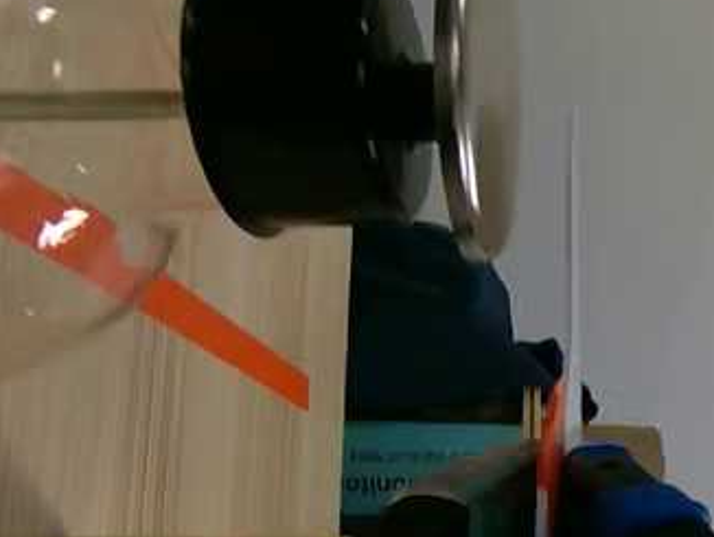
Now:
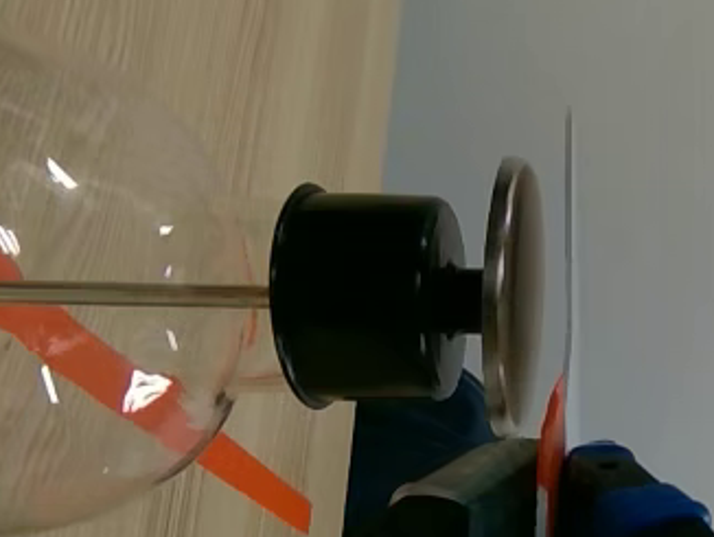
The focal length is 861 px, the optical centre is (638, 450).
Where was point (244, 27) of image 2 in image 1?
out of view
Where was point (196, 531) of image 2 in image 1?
[183, 404]
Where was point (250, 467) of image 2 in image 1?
[238, 338]
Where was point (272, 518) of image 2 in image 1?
[266, 391]
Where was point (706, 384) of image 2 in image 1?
out of view
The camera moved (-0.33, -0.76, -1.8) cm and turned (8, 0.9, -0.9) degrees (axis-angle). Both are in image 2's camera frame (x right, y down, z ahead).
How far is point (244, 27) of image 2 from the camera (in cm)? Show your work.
Match in image 1: out of view, so can't triangulate
Depth by eye ≈ 40.0 cm
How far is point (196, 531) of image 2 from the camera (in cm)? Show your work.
Match in image 1: (183, 404)
Lens distortion: small
Without the rotation = (183, 404) rotated by (-8, -0.9, 0.9) degrees = (165, 517)
Shift in x = 165 − 196 = -31 px
Pixels from centre = 165 − 638 = -473 px
Depth = (focal length × move right − pixels from centre × move ahead) / shift = (861 × (-0.33) − (-473) × (-1.8)) / (-31) = (-284.13 − 851.4) / (-31) = -1135.53 / (-31) = 36.6 cm
